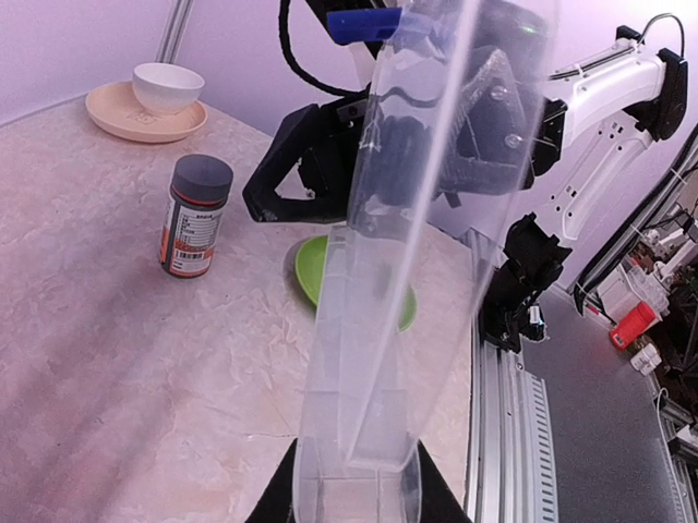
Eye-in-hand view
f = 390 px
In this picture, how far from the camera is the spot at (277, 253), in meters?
Roughly 0.436 m from the viewpoint.
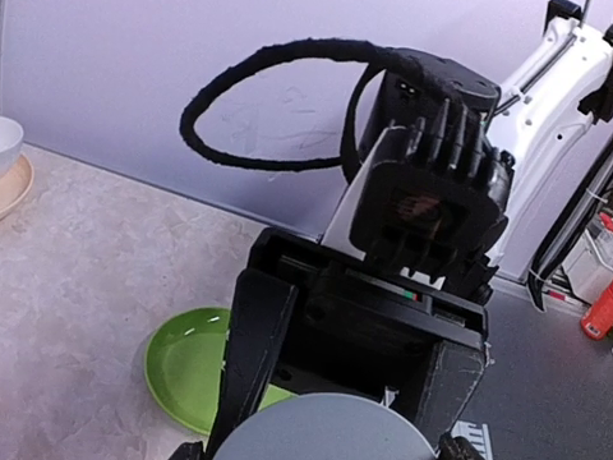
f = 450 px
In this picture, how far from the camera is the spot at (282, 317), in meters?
Roughly 0.150 m from the viewpoint.
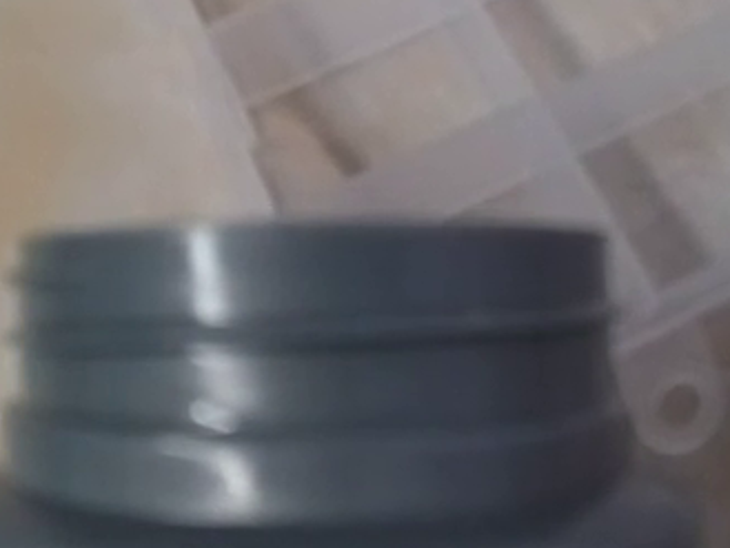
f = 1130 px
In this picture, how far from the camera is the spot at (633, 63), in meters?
Roughly 0.142 m from the viewpoint.
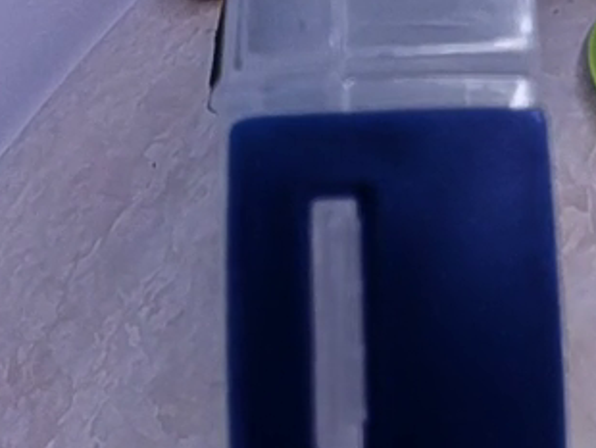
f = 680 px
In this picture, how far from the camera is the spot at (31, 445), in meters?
Roughly 0.334 m from the viewpoint.
